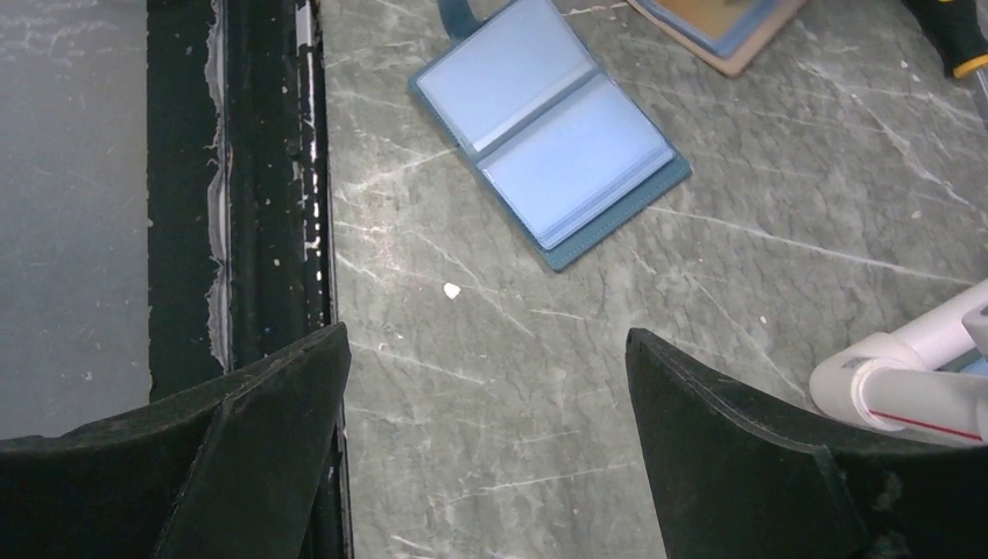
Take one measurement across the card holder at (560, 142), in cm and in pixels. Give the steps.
True size ≈ 10.1 cm
Edges: (469, 162), (597, 61)
Apparent size = sqrt((597 - 469)^2 + (162 - 61)^2) = 163 px
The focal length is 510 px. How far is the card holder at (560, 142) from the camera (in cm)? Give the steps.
Depth = focal length * true size / apparent size = 510 * 10.1 / 163 = 31.6 cm
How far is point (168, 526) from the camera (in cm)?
7.2
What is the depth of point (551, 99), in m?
0.311
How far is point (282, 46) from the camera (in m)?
0.344
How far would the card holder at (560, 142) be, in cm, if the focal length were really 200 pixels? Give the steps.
Depth = focal length * true size / apparent size = 200 * 10.1 / 163 = 12.4 cm
